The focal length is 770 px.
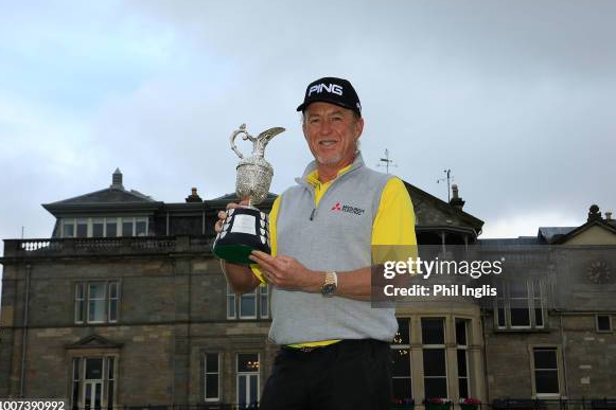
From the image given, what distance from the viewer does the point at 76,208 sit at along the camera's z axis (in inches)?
1528

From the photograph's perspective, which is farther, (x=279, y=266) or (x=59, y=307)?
(x=59, y=307)

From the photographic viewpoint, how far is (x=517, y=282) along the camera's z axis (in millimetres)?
36598

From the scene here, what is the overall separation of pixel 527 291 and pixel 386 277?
3440 cm

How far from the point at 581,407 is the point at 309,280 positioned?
34.6 m

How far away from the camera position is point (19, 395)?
34649 millimetres

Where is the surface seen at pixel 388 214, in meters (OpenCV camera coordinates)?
(0.39, 0.05, 3.70)

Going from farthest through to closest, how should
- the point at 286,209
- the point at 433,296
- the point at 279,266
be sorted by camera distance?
1. the point at 433,296
2. the point at 286,209
3. the point at 279,266

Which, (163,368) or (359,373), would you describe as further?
(163,368)

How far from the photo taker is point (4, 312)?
35684 mm

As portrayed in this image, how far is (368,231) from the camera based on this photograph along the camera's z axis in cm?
372

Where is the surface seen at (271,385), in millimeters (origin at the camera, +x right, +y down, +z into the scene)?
(-170, 852, 3652)

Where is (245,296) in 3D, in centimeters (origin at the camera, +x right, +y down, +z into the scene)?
(-292, 426, 3612)

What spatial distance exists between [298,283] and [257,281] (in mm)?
860

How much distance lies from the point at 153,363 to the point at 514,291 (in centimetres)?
1706

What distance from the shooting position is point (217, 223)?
13.9 feet

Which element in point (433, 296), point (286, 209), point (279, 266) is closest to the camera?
point (279, 266)

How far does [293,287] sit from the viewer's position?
3.50m

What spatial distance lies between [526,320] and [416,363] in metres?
7.18

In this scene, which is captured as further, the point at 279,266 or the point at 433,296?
the point at 433,296

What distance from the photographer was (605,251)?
36.9 metres

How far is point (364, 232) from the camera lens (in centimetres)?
372

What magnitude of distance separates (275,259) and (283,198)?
91 centimetres
